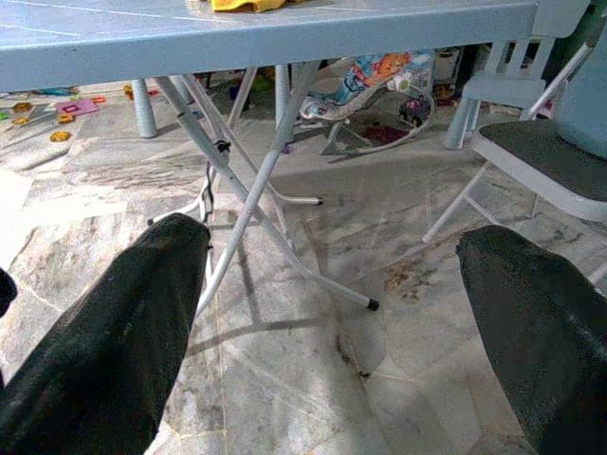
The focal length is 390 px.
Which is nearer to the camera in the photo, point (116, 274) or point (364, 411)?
point (116, 274)

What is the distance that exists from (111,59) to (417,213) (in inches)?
43.19

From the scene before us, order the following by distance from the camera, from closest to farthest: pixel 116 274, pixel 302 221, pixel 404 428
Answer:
pixel 116 274
pixel 404 428
pixel 302 221

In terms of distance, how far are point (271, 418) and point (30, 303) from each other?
2.331 feet

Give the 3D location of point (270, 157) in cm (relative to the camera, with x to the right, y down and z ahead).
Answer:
(-5.5, -11.9, 69.3)

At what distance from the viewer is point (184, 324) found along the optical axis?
0.085m

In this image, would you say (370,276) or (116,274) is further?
(370,276)

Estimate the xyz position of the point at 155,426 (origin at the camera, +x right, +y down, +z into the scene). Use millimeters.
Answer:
(-29, 40, 77)

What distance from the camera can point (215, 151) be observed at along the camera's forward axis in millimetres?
709

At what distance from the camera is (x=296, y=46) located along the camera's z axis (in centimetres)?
42.7

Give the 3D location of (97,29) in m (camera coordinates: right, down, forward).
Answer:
(-0.224, -0.215, 0.427)

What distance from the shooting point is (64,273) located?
3.620 ft

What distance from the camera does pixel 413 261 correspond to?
114.0 cm

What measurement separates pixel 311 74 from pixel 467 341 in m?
0.720

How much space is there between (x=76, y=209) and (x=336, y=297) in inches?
37.33

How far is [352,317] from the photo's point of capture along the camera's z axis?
38.91 inches

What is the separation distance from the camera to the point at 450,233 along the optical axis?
48.46 inches

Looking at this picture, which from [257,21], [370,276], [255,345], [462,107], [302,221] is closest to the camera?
[257,21]

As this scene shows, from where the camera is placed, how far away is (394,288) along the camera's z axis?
1.060m

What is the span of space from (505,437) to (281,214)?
79.9cm

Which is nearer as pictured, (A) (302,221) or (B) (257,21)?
(B) (257,21)

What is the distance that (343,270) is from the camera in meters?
1.117

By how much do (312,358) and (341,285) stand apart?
0.674 feet
